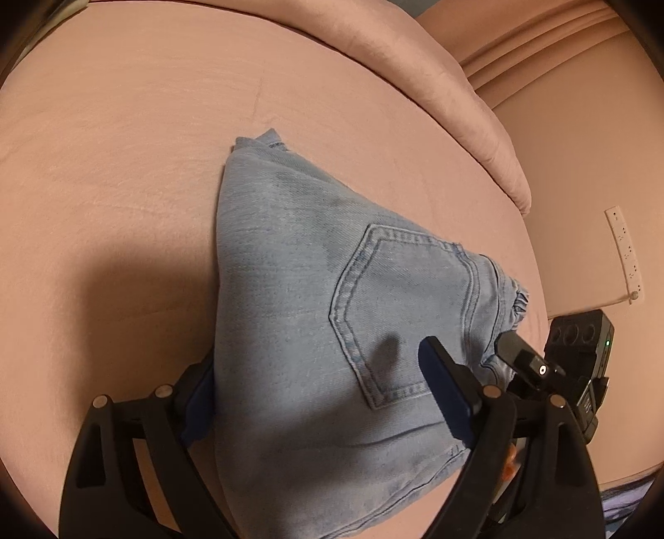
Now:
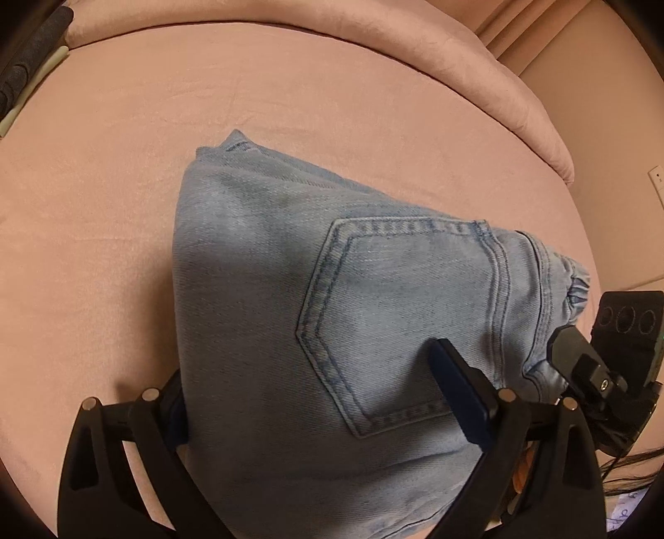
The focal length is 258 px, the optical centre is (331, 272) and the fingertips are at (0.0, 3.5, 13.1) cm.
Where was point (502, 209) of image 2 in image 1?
[466, 234]
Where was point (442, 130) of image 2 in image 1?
[425, 156]
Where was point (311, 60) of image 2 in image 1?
[323, 73]
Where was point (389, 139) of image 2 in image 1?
[385, 160]
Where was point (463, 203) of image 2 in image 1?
[436, 225]
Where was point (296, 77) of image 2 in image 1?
[311, 88]
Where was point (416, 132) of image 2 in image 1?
[405, 156]
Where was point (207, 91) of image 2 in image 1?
[235, 83]
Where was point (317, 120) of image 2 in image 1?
[329, 133]
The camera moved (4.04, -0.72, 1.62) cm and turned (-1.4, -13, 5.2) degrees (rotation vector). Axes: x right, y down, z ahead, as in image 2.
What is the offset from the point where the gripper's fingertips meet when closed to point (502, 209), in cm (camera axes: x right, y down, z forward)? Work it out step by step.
Match in image 1: (466, 234)
Lens distortion: too large to triangulate
Estimated depth ≈ 22.3 cm
Right of the camera ≈ 18.2 cm
Down from the camera ≈ -6.7 cm
From the fingertips = (right, down, depth) - fingertips = (18.2, -6.7, 22.3) - (0.0, 3.5, 13.1) = (18.2, -10.2, 9.2) cm
If I closed now, would that point be between the fingertips? no
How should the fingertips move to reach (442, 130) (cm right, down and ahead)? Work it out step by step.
Match in image 1: (425, 156)
Lens distortion: too large to triangulate
Estimated depth ≈ 22.5 cm
Right of the camera ≈ 11.8 cm
Down from the camera ≈ -15.1 cm
From the fingertips = (right, down, depth) - fingertips = (11.8, -15.1, 22.5) - (0.0, 3.5, 13.1) = (11.8, -18.6, 9.4) cm
If I closed now, would that point be between the fingertips? no
